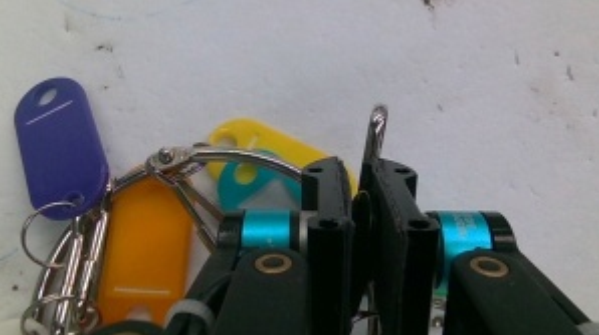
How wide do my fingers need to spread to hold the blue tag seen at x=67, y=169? Around 2.1 centimeters, I'd say.
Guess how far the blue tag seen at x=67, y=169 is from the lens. Maybe 11.8 centimeters.
